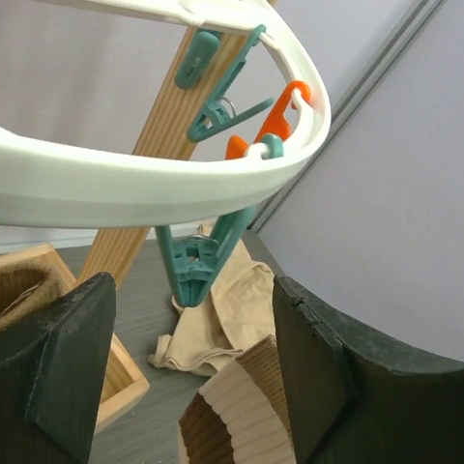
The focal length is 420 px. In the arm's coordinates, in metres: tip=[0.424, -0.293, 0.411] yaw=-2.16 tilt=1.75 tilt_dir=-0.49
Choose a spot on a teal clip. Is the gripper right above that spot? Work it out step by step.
Teal clip: at (204, 45)
Where the gripper would land: (192, 284)
Offset right in the picture ~ -0.014 m, after correcting for the viewing angle (in raw pixels, the point is right of the landing spot)
Offset up in the picture ~ 0.160 m
Picture right, in the arm's axes = (cos(yaw), sin(yaw)) = (cos(-2.16), sin(-2.16)) = (-0.556, -0.831)
Picture up, in the arm's axes = (-sin(yaw), cos(yaw)) = (0.831, -0.556)
Move = offset right * picture right + offset up * picture up = -0.014 * (-0.556, -0.831) + 0.160 * (0.831, -0.556) = (0.141, -0.077) m
Goal = tip + move = (0.424, -0.293) + (0.141, -0.077) = (0.565, -0.370) m
Distance to move = sqrt(0.141**2 + (-0.077)**2) = 0.161 m
Lined up (within 0.02 m)? 0.161 >= 0.02, so no
